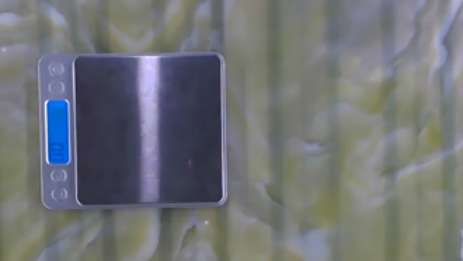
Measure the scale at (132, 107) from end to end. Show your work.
Actual span ~ 12.5 cm
Endpoints: (42, 132), (224, 129)
Apparent span = sqrt((224 - 42)**2 + (132 - 129)**2) = 182 px
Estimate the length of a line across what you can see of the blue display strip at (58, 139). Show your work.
Actual span ~ 4.3 cm
Endpoints: (58, 100), (58, 163)
Apparent span = 163 - 100 = 63 px
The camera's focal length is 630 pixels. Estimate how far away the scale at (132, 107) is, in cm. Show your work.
Depth = focal length * actual span / apparent span = 630 * 12.5 / 182 = 43.3 cm
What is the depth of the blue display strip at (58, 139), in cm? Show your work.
Depth = focal length * actual span / apparent span = 630 * 4.3 / 63 = 43.0 cm
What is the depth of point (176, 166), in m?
0.432
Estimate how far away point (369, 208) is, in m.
0.449
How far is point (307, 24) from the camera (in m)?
0.445
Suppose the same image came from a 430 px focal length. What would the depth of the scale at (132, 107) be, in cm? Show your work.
Depth = focal length * actual span / apparent span = 430 * 12.5 / 182 = 29.5 cm
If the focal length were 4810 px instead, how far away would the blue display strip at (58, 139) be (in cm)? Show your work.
Depth = focal length * actual span / apparent span = 4810 * 4.3 / 63 = 328.3 cm
